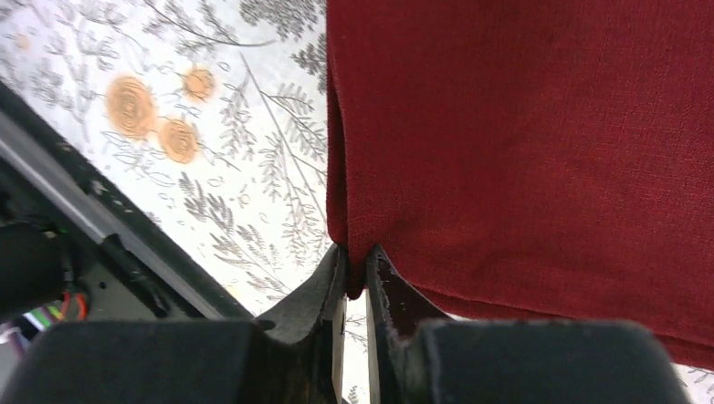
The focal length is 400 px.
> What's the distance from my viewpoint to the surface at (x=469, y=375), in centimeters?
About 3 centimeters
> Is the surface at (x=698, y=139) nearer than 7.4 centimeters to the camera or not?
No
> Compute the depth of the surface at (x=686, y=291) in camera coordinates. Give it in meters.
About 0.18 meters
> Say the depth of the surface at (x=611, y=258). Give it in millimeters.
About 189 millimeters
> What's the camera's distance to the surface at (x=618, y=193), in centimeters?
About 18 centimeters
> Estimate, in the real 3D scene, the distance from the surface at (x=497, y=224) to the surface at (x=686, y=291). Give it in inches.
About 4 inches
